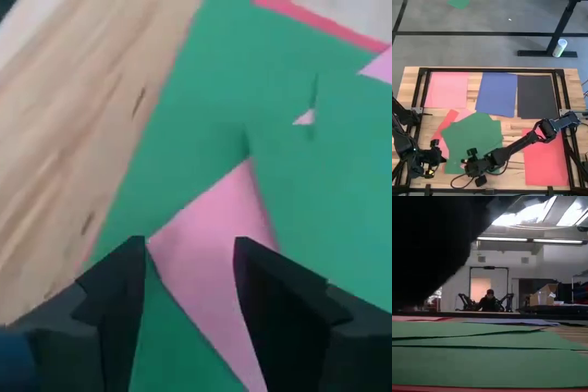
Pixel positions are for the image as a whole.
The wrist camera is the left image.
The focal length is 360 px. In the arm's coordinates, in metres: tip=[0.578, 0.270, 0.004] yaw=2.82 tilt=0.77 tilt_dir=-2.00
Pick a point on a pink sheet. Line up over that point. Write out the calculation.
Pink sheet: at (211, 271)
Spot straight below the gripper: (190, 262)
Error right in the image ~ 0.007 m
Error up in the image ~ -0.003 m
Image right, in the arm's axes = (cos(yaw), sin(yaw)) = (cos(2.82), sin(2.82)) = (-0.949, 0.316)
Image up, in the arm's axes = (-sin(yaw), cos(yaw)) = (-0.316, -0.949)
Move = error right * image right + error up * image up = 0.007 * (-0.949, 0.316) + (-0.003) * (-0.316, -0.949) = (-0.006, 0.005) m
Target = tip + move = (0.578, 0.270) + (-0.006, 0.005) = (0.572, 0.275) m
Length of the move = sqrt((-0.006)**2 + 0.005**2) = 0.008 m
Lined up to begin with (within 0.02 m)? 0.008 < 0.02, so yes
